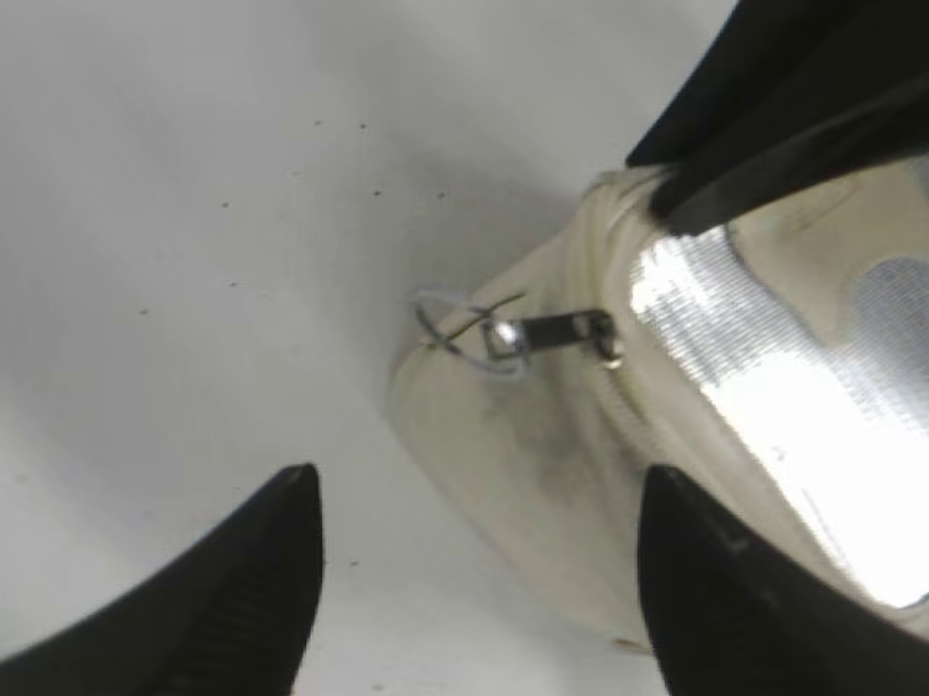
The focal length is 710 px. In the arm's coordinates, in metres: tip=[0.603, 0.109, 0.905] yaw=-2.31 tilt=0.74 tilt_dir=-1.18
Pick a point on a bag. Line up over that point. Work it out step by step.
Bag: at (582, 479)
Where the gripper would land: (320, 535)
Error right in the picture: about 0.054 m
Error up in the picture: about 0.015 m
Picture right, in the arm's axes = (cos(yaw), sin(yaw)) = (cos(-2.31), sin(-2.31)) = (-0.674, -0.739)
Picture up, in the arm's axes = (-sin(yaw), cos(yaw)) = (0.739, -0.674)
Move = error right * picture right + error up * picture up = 0.054 * (-0.674, -0.739) + 0.015 * (0.739, -0.674) = (-0.025, -0.050) m
Goal = tip + move = (0.603, 0.109) + (-0.025, -0.050) = (0.578, 0.059) m
Length of the move = sqrt((-0.025)^2 + (-0.050)^2) = 0.056 m
Lined up before the move (within 0.02 m)? 0.056 >= 0.02, so no
